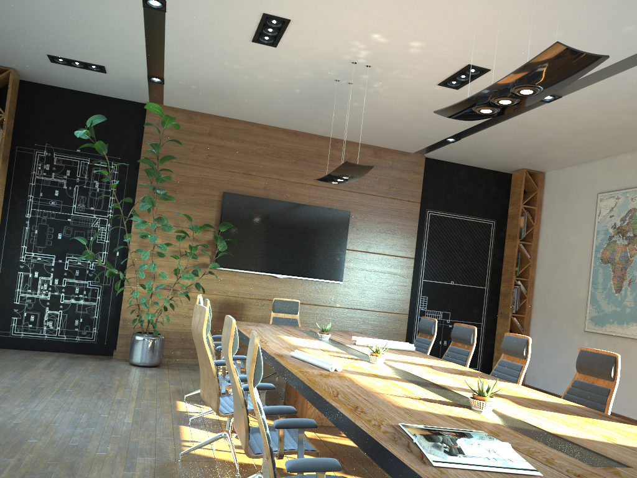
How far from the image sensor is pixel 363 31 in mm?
5037

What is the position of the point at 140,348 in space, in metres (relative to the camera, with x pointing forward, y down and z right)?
(7.35, 1.12, -2.37)

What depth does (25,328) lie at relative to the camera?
763 centimetres

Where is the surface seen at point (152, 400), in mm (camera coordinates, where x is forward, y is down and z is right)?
(5636, 1390, -1695)

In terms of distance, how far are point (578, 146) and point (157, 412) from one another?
654cm

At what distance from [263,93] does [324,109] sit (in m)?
0.87

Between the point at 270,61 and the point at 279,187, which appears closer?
the point at 270,61

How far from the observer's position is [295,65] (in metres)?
6.01

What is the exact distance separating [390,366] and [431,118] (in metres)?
4.10

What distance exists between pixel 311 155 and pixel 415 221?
2046mm

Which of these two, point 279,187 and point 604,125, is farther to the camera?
point 279,187

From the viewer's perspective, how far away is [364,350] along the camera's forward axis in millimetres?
5277

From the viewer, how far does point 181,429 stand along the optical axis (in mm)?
4749

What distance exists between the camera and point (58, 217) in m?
7.75

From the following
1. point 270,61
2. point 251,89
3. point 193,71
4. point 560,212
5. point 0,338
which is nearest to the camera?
point 270,61

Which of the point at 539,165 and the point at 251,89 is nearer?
the point at 251,89

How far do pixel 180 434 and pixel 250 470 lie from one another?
3.08ft

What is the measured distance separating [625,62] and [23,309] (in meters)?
7.77

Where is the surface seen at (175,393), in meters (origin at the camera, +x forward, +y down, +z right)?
(6.05, 1.42, -1.58)

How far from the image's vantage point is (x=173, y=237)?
809 cm

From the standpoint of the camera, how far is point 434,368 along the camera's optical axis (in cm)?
448

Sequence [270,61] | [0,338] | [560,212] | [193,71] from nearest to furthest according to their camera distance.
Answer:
[270,61] → [193,71] → [0,338] → [560,212]

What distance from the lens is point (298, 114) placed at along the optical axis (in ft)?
25.4
